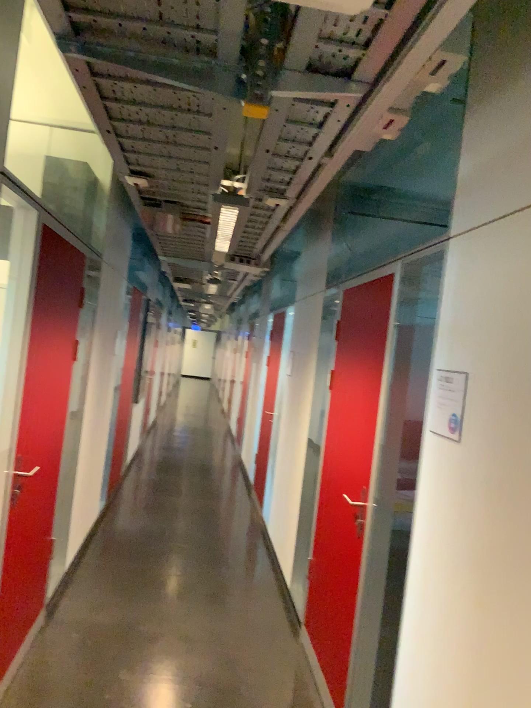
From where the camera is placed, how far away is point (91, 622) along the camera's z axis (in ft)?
11.1

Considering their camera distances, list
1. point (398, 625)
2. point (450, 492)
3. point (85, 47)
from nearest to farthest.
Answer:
point (85, 47)
point (450, 492)
point (398, 625)

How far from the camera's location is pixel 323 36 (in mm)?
1188

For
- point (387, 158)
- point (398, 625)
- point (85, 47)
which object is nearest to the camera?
point (85, 47)

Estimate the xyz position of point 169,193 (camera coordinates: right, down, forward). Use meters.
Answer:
(-0.43, -0.68, 2.62)

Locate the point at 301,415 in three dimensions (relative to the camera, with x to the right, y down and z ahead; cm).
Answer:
(26, 48, 416)

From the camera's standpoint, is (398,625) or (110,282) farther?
(110,282)

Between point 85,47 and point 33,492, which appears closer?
point 85,47

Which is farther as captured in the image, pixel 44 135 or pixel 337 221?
pixel 337 221

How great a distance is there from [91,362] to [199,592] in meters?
1.76

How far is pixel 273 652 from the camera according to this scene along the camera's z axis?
3258 millimetres

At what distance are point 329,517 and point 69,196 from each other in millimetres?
2445

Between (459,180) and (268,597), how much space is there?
3.11m

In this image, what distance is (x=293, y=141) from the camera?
180 centimetres

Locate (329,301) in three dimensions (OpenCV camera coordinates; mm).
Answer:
(438, -304, 3990)

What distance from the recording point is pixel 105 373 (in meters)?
4.66

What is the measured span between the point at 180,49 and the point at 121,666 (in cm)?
287

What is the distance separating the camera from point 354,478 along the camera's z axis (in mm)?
2734

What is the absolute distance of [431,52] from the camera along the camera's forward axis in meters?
1.19

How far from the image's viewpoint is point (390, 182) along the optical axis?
164 inches

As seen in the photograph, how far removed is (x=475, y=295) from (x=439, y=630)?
978 mm

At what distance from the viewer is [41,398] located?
2.89 metres

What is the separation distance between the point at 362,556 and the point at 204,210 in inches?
69.8
